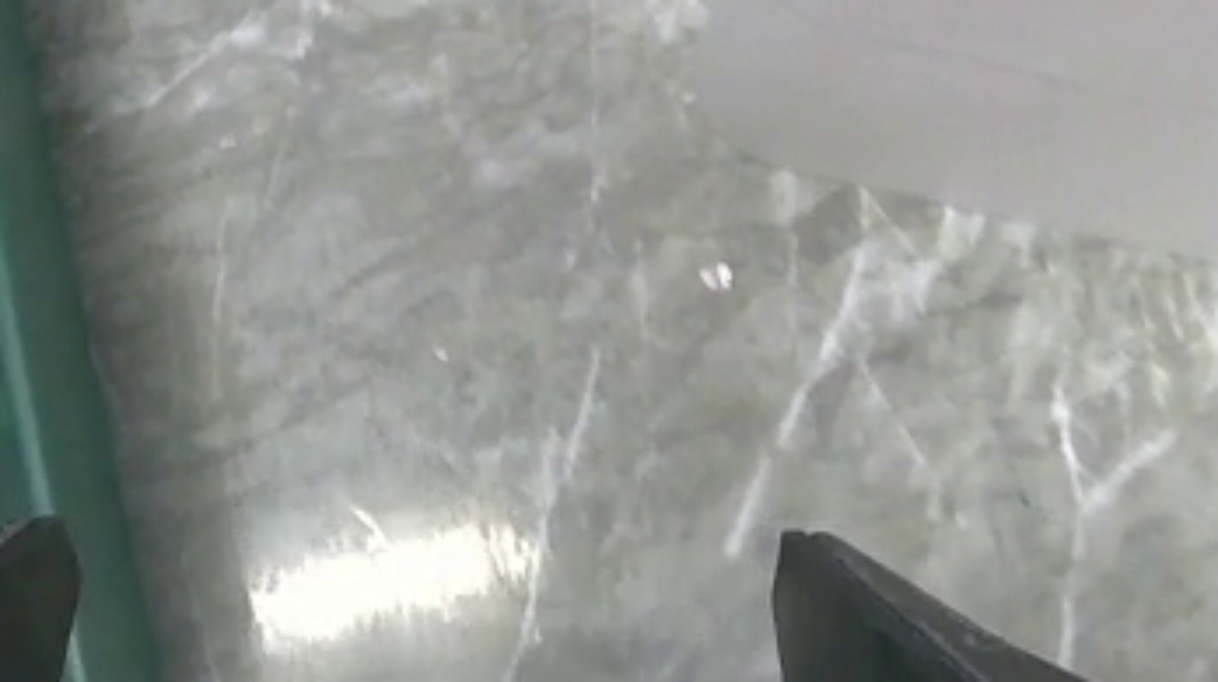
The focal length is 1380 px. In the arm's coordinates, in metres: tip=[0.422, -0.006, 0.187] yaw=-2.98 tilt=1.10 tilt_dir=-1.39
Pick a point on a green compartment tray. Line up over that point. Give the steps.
Green compartment tray: pixel (26, 347)
Where the gripper would land: (472, 633)
Gap right in the picture ~ -0.080 m
Gap up in the picture ~ 0.046 m
Picture right, in the arm's axes = (cos(yaw), sin(yaw)) = (cos(-2.98), sin(-2.98)) = (-0.987, -0.161)
Picture up, in the arm's axes = (-sin(yaw), cos(yaw)) = (0.161, -0.987)
Move = gap right * picture right + gap up * picture up = -0.080 * (-0.987, -0.161) + 0.046 * (0.161, -0.987) = (0.086, -0.033) m
Goal = tip + move = (0.422, -0.006) + (0.086, -0.033) = (0.508, -0.039) m
Distance to move = sqrt(0.086**2 + (-0.033)**2) = 0.092 m
Lined up already (within 0.02 m)? 0.092 >= 0.02, so no
